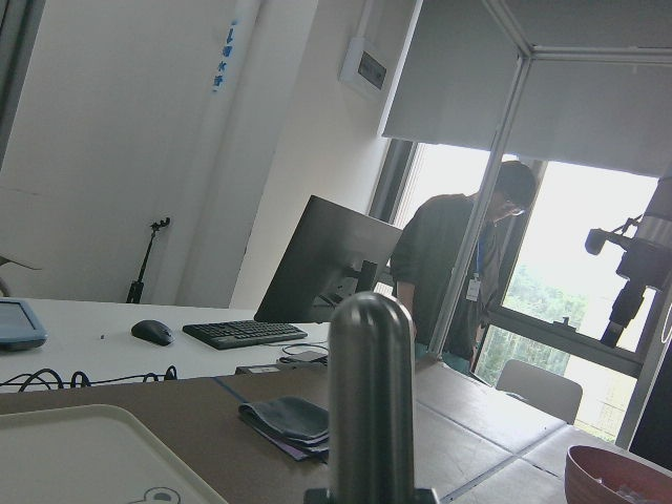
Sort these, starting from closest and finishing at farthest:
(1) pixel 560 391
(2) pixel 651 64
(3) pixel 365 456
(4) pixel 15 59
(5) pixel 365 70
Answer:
(3) pixel 365 456 → (4) pixel 15 59 → (2) pixel 651 64 → (1) pixel 560 391 → (5) pixel 365 70

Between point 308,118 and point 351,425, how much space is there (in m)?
2.626

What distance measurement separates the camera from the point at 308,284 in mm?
1212

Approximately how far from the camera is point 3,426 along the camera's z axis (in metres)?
0.506

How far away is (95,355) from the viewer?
1.008 meters

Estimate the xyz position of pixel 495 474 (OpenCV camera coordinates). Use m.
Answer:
(0.251, 0.348, 0.774)

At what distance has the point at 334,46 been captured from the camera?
8.671 feet

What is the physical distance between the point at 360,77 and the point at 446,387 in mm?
2148

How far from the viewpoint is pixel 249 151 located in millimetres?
2572

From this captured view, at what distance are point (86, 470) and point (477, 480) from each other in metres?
0.537

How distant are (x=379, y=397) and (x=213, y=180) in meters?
2.718

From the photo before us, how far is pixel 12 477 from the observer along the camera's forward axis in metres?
0.441

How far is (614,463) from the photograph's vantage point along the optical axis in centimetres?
72.7

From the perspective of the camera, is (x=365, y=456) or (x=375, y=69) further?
(x=375, y=69)

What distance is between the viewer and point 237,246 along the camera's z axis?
8.289 ft

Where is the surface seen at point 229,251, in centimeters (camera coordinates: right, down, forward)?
(-56.0, -1.8, 255.3)

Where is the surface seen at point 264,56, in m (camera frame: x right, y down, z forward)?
(-0.385, -1.056, 2.594)

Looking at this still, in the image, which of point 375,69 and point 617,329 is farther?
point 375,69

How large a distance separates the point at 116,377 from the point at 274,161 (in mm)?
1716

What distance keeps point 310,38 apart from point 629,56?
5.361 ft

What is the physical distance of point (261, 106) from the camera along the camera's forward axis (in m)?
2.560

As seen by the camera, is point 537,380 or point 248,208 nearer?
point 537,380

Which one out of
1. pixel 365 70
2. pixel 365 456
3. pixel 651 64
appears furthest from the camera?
pixel 365 70
